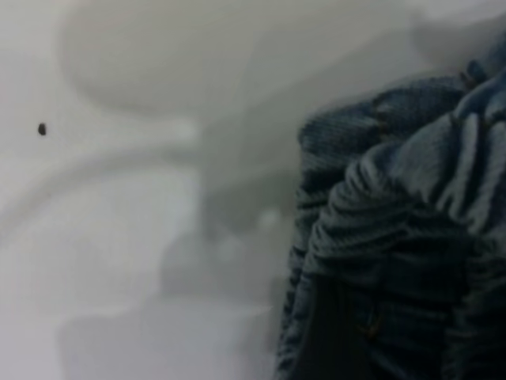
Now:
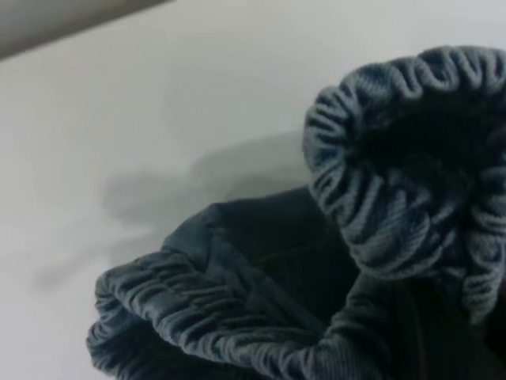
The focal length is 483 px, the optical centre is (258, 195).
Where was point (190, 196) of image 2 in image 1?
out of view
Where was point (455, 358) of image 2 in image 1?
on the gripper
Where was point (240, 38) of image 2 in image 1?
out of view
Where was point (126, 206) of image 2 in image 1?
out of view
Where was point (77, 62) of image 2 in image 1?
out of view
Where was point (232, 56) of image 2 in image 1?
out of view
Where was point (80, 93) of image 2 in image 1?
out of view
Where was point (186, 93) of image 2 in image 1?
out of view
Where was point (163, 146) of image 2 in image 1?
out of view
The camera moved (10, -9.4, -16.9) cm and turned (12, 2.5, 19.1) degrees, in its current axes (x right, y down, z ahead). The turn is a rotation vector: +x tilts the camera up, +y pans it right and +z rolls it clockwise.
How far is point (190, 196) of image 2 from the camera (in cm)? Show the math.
Same point in image 1: out of view, so can't triangulate
Depth by eye ≈ 37.5 cm
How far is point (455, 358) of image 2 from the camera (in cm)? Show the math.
Same point in image 1: it moves with the camera, so can't triangulate
Depth by eye ≈ 8.8 cm
